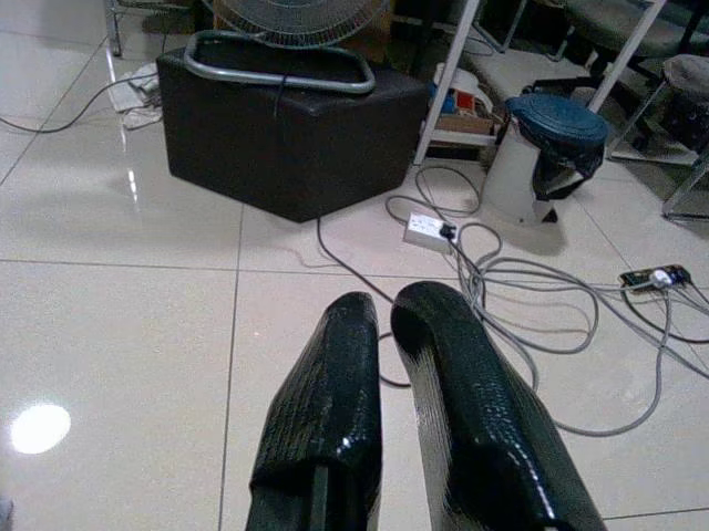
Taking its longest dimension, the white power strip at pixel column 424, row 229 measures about 13.9 centimeters.
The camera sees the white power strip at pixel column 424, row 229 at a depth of 118.6 centimeters.
